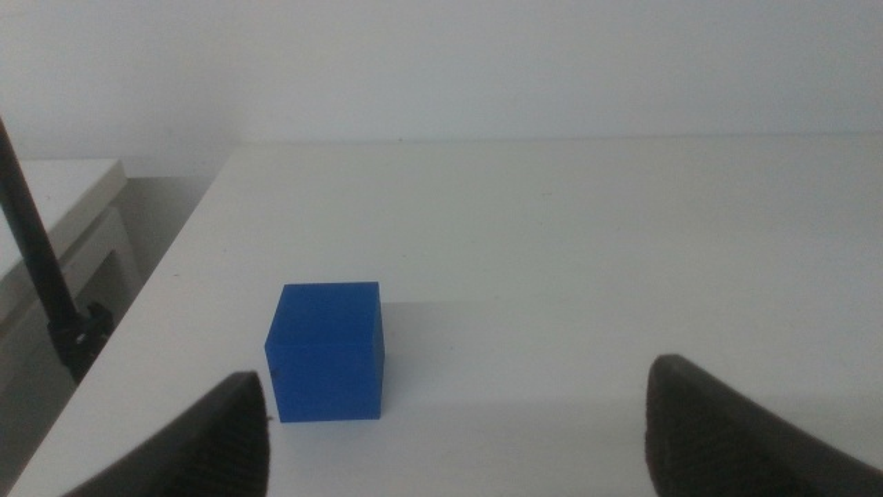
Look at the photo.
How far does the TCP still need to travel forward to reach the level of the thin dark pole, in centimeters?
31.5 cm
Relative to the gripper, how far over to the left or right is the thin dark pole, in centimeters?
left 29.3 cm
Relative to the gripper, how far over to the left or right is the blue cube, in centimeters?
left 5.9 cm
In the approach direction, what's the distance between the fingertips and the blue cube, in centimeters?
16.0 cm
